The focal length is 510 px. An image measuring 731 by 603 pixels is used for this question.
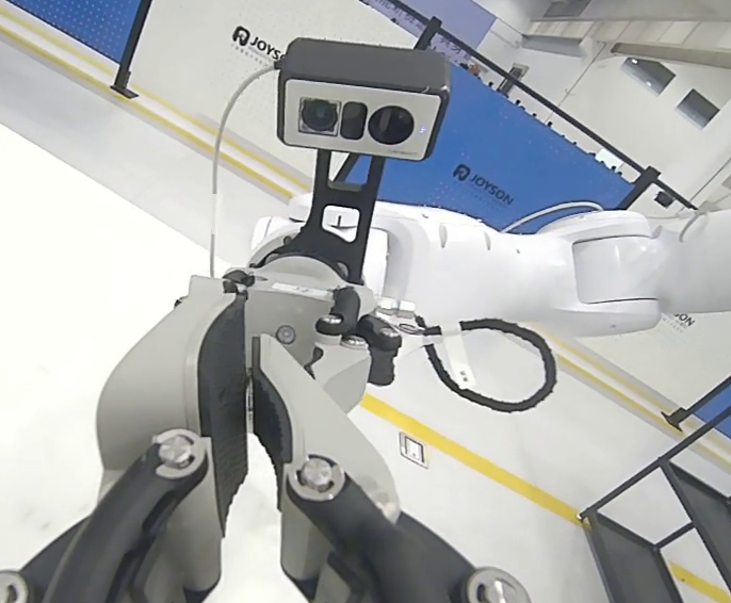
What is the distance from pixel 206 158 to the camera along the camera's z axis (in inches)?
116.89

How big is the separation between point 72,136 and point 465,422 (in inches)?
86.02

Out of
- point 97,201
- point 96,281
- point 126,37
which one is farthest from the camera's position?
point 126,37

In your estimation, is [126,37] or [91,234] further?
[126,37]

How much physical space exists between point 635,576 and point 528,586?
624 mm

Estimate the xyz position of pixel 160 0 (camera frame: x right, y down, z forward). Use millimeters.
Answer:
(-1124, -1682, 2770)

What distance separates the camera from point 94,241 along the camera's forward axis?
0.551 m

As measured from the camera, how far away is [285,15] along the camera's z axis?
2843 mm

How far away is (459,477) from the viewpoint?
194.7 centimetres

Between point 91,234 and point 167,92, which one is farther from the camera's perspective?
point 167,92

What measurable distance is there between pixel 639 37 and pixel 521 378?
5.568 meters

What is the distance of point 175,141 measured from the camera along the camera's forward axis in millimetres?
2894

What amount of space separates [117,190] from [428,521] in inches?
70.91

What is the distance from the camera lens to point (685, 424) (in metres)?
4.231

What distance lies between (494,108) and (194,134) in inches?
68.93

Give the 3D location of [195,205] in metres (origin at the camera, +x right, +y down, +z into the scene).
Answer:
(-0.823, -0.478, 2.440)

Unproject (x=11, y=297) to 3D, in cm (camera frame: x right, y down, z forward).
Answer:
(-31.8, -0.7, 41.0)

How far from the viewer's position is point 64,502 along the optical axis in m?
0.308

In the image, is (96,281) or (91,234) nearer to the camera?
(96,281)

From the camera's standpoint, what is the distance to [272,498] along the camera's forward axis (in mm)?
436

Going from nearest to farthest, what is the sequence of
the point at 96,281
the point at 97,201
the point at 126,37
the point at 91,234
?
the point at 96,281, the point at 91,234, the point at 97,201, the point at 126,37

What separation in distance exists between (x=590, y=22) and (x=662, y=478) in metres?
6.078

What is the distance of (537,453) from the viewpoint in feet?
8.221
